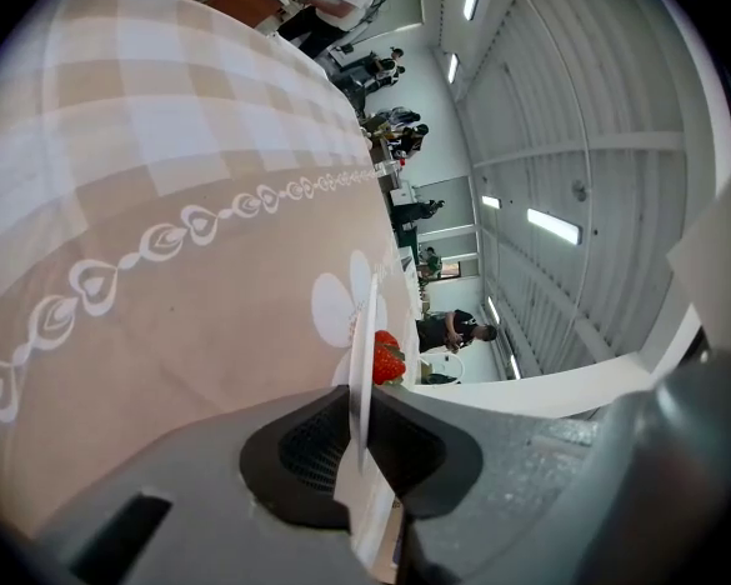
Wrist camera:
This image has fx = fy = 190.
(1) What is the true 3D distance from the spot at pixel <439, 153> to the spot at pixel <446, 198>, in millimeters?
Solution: 1356
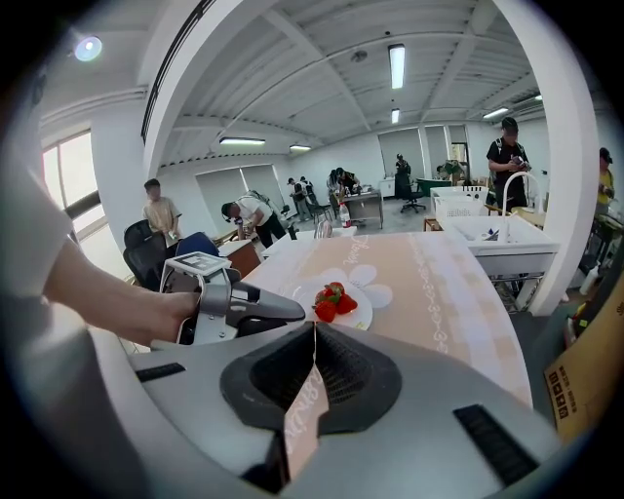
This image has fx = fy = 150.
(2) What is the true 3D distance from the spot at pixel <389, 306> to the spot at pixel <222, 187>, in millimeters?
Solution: 5105
